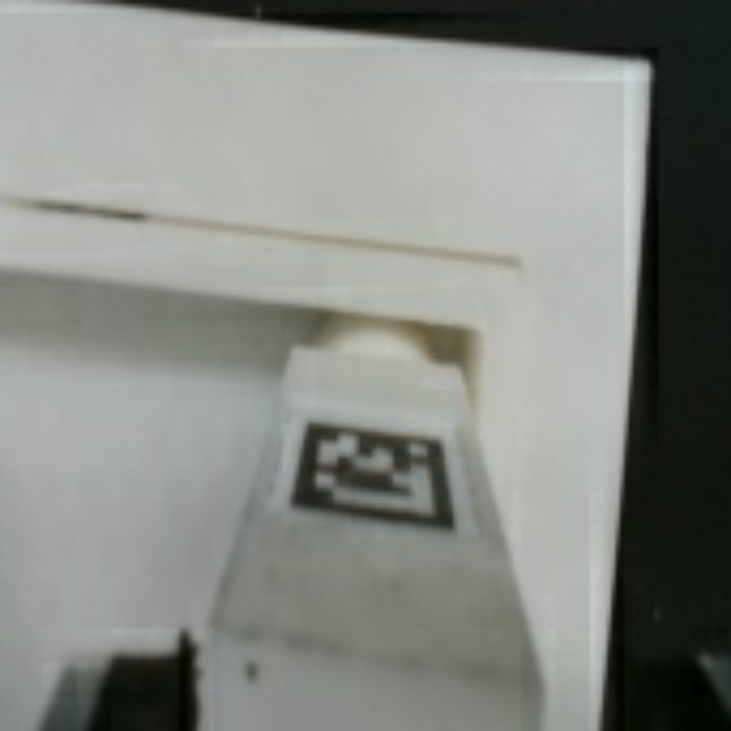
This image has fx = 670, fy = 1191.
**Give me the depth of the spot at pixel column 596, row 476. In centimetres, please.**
12.9 cm

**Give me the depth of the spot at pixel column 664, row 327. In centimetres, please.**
15.4 cm

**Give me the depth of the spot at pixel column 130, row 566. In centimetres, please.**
16.1 cm

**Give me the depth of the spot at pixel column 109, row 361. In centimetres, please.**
15.5 cm

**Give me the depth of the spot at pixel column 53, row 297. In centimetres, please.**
15.4 cm

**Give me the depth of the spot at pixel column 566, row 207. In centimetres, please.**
12.3 cm

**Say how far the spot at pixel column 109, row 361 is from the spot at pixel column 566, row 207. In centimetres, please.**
10.2 cm

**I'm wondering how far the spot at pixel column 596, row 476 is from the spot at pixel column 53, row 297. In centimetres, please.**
11.9 cm

